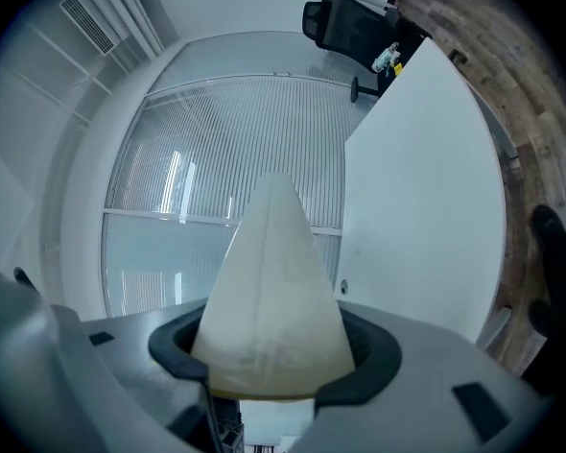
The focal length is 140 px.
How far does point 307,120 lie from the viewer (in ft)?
2.37

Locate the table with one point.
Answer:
(418, 195)

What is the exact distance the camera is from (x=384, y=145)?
37.6 cm

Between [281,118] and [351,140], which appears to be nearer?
[351,140]

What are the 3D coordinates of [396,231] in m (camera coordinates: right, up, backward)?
(0.303, -0.015, -0.334)

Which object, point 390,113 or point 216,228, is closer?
point 390,113

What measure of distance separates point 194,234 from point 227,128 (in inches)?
24.92

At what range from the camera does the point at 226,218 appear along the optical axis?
67.6cm

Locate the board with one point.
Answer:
(272, 292)

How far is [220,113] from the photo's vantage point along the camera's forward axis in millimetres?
708

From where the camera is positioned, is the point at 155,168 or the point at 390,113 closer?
the point at 390,113

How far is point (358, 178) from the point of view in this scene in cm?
54.8

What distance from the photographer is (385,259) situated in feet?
1.21

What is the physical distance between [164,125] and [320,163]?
1.08 meters

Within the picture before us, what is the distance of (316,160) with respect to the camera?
0.71 m

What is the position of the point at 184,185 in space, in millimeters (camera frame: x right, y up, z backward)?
(-540, 224, -683)

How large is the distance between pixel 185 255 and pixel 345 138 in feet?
3.59

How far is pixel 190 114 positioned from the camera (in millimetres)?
701

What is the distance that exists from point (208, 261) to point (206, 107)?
3.177ft
